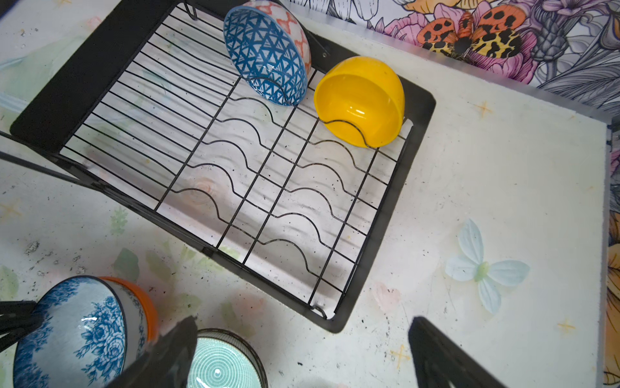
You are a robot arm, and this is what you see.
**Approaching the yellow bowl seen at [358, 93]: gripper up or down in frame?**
Up

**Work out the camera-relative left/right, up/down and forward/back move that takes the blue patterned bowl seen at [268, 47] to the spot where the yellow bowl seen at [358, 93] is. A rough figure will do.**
Right 12 centimeters, down 7 centimeters and back 2 centimeters

